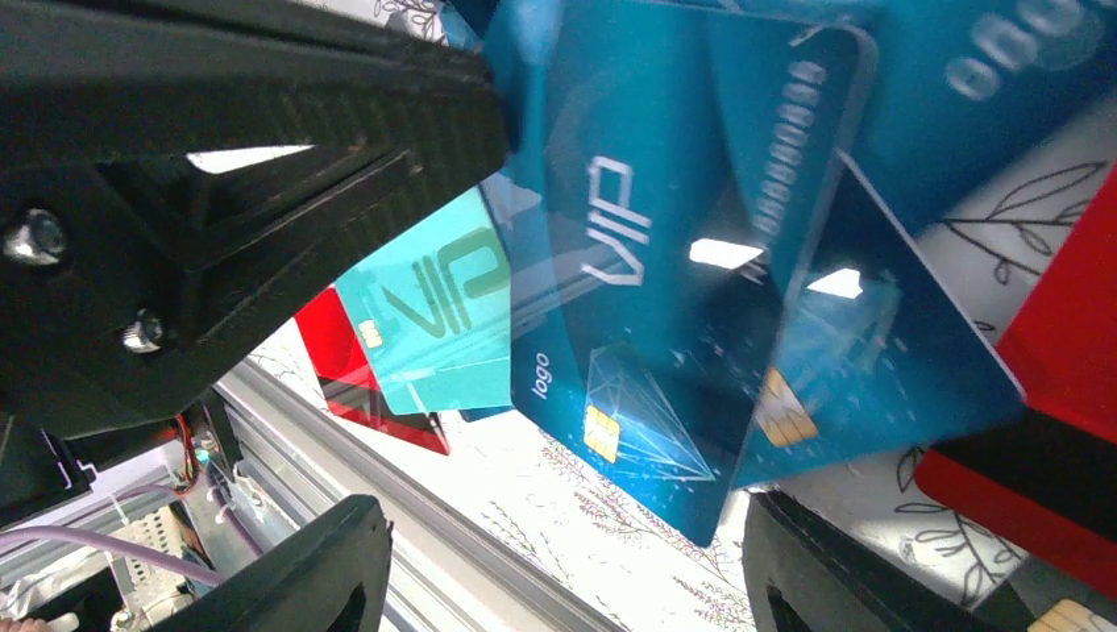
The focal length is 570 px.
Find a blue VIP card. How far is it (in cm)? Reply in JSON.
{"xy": [889, 378], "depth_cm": 6.7}
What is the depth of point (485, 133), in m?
0.089
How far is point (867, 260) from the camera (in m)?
0.064
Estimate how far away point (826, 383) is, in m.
0.072
